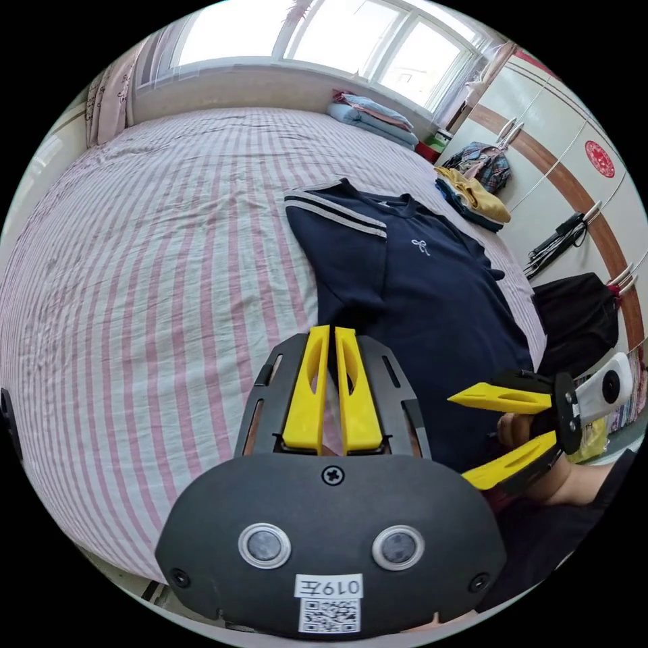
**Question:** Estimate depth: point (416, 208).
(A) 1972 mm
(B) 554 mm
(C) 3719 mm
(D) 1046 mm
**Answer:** (B) 554 mm

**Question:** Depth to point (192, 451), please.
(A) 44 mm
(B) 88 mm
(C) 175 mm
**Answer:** (C) 175 mm

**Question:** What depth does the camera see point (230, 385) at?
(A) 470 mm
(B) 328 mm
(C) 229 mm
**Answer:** (C) 229 mm

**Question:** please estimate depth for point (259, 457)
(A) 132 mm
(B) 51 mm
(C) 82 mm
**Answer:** (B) 51 mm

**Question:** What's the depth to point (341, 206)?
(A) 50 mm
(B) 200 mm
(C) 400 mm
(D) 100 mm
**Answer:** (C) 400 mm

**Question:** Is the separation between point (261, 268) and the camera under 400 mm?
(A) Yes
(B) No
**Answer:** (A) Yes

